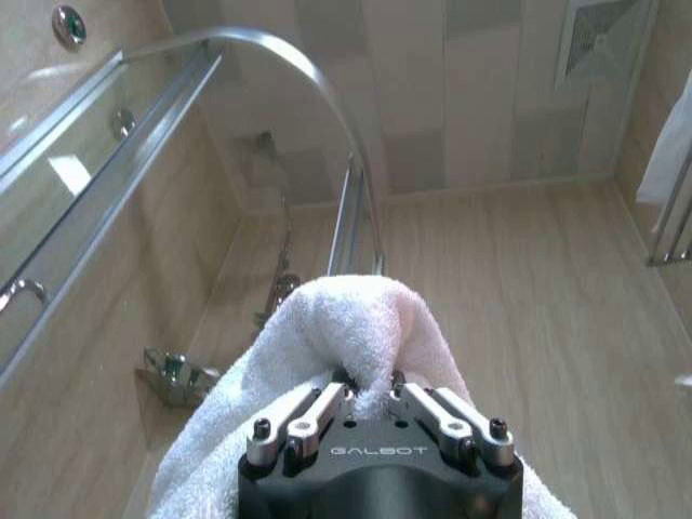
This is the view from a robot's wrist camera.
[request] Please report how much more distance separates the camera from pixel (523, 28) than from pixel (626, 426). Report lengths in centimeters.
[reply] It's 29 cm deeper.
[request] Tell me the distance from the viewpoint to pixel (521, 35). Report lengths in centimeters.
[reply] 141 cm.
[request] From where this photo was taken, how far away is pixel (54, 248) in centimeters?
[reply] The depth is 63 cm.
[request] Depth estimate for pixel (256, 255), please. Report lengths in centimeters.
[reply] 182 cm from the camera.
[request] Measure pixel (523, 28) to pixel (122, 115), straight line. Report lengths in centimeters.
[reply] Straight line: 158 cm.
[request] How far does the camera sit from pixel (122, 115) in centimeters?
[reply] Roughly 132 cm from the viewpoint.
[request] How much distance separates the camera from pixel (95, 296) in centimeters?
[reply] Maybe 117 cm.
